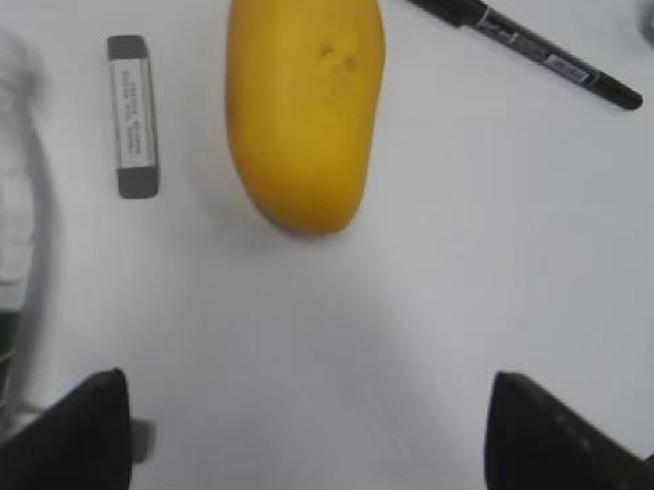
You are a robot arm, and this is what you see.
Prompt: Which way should the gripper move sideways to back away from the pen located at (x=457, y=7), left or right, from the camera's view?
Response: left

Prompt: If this photo were rotated 360 degrees, which side would the pen located at (x=457, y=7) be on, left or right?
Response: right

